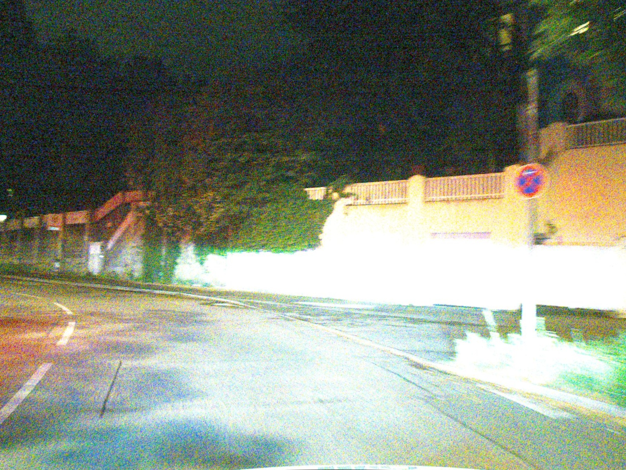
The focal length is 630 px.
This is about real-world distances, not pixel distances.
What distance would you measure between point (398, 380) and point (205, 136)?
19557 mm

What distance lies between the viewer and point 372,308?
1868 cm

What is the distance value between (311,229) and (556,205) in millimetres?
8200

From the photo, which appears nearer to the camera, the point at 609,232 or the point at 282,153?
the point at 609,232

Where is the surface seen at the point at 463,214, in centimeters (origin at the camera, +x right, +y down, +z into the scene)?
(436, -56, 1813)

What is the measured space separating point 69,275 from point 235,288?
15887mm

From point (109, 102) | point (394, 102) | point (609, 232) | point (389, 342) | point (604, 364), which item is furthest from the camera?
point (109, 102)

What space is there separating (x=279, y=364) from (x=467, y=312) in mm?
10210

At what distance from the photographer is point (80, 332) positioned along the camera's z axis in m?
11.2

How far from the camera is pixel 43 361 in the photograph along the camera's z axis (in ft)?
27.0

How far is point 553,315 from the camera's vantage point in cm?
1609

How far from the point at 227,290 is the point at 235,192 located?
395 centimetres

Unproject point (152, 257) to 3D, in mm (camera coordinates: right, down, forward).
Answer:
(-7412, 982, 29423)

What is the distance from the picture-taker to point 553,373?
22.5 ft

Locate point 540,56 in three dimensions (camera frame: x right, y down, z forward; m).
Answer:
(2.57, -1.92, 7.04)

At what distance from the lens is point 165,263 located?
28.8 meters

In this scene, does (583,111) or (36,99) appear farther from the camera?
(36,99)

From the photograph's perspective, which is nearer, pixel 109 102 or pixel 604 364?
pixel 604 364

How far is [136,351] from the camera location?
920 cm

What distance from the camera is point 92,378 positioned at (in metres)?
7.17

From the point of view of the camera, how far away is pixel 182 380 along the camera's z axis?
7.21m

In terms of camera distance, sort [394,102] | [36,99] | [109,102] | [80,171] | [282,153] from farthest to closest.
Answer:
[36,99] > [109,102] > [80,171] > [282,153] > [394,102]

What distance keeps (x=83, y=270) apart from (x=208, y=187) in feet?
41.6
